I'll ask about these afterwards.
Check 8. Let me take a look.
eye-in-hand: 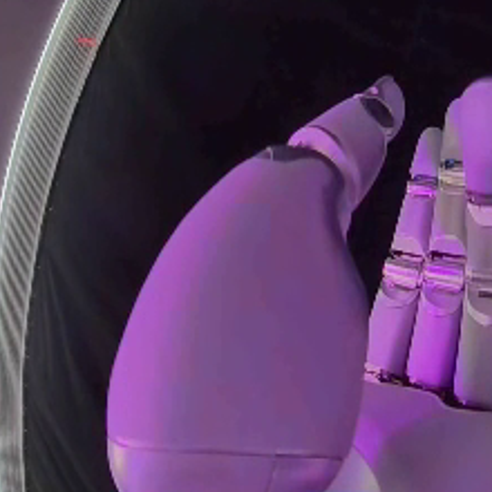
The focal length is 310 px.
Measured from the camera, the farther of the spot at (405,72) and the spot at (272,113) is the spot at (272,113).
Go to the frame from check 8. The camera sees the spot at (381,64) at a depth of 0.58 m.
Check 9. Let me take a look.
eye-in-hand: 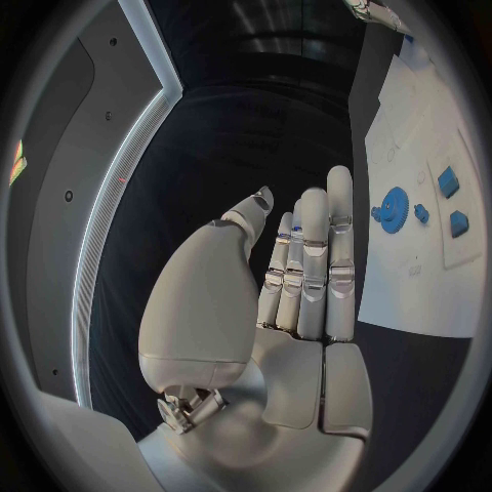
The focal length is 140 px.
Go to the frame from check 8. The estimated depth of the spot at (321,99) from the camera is 0.65 m.
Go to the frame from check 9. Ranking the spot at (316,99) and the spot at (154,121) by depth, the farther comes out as the spot at (154,121).
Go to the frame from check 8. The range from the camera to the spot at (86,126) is 1.17 m.
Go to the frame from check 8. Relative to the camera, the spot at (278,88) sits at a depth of 0.72 m.
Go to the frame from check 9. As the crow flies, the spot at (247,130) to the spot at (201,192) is 0.46 m.
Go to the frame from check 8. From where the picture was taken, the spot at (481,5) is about 0.45 m away.
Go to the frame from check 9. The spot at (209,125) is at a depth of 0.89 m.
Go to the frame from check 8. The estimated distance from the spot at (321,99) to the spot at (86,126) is 0.99 m.
